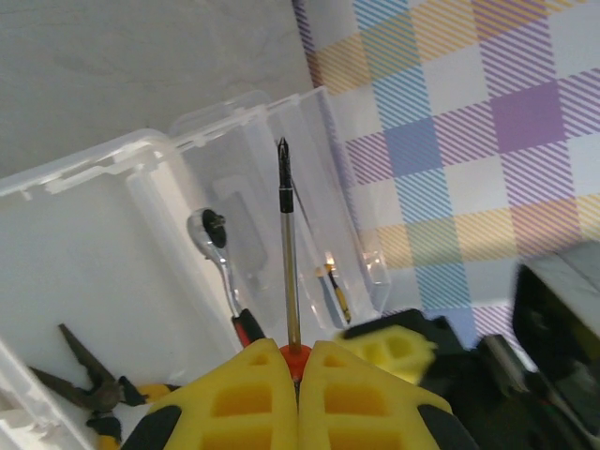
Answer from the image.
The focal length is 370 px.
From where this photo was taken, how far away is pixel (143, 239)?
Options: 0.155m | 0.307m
0.307m
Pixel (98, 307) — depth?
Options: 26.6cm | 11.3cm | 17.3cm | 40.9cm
26.6cm
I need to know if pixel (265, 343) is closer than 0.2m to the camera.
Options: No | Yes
Yes
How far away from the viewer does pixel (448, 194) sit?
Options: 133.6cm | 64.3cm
64.3cm
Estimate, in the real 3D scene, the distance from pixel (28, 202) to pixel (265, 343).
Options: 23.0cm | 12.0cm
23.0cm
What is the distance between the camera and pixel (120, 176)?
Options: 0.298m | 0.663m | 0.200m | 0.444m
0.298m
